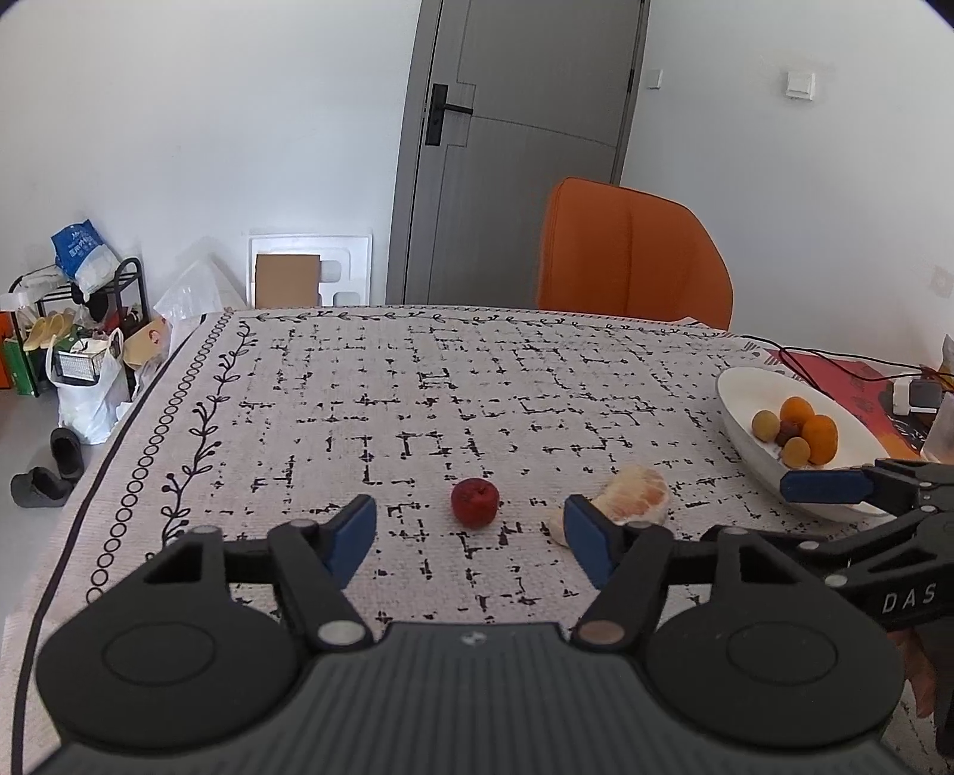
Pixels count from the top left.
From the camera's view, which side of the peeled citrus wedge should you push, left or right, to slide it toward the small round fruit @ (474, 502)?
right
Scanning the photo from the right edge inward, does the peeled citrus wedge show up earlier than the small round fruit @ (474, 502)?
yes
